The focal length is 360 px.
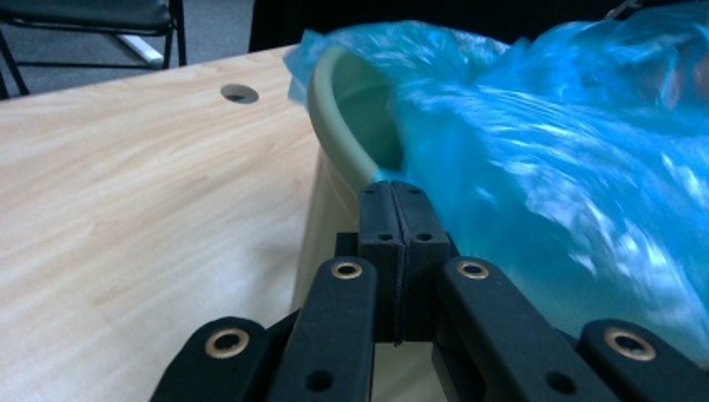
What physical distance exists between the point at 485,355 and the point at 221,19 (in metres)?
2.435

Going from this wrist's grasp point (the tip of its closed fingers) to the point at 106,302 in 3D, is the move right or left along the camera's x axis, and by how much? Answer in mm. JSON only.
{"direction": "left", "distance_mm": 184}

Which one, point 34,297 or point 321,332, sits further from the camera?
point 34,297

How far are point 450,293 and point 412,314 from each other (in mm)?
17

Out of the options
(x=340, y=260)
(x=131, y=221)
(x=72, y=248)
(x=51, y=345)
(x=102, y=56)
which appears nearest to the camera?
(x=340, y=260)

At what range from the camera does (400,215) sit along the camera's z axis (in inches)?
3.65

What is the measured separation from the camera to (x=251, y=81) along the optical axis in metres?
0.523

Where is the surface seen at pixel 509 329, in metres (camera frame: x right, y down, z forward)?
(0.025, 0.020, 0.057)

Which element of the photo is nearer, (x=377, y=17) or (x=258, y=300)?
(x=258, y=300)

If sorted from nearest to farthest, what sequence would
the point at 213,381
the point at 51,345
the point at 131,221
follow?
the point at 213,381 → the point at 51,345 → the point at 131,221

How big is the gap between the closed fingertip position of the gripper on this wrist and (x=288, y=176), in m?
0.304

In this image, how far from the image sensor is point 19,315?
9.12 inches

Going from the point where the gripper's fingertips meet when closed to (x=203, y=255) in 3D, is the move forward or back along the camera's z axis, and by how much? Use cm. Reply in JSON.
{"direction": "forward", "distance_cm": 18.8}

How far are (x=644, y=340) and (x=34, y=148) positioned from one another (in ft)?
1.434

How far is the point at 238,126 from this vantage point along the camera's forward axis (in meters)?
0.439

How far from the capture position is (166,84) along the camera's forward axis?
17.96 inches

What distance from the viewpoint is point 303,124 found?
1.592 feet

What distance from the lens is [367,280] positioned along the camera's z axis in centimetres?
7.0

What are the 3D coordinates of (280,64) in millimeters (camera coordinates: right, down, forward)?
(-121, -221, 586)

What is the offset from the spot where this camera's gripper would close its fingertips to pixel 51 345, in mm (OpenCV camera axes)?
(-199, 83, 112)

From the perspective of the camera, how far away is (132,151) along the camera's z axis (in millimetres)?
359

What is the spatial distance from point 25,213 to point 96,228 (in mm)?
51

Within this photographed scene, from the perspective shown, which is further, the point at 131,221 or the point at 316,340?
the point at 131,221

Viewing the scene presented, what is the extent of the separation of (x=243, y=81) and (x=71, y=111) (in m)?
0.212

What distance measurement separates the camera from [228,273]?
0.298 m

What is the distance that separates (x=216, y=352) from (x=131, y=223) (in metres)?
0.298

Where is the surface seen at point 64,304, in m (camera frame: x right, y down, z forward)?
(-0.197, 0.069, 0.244)
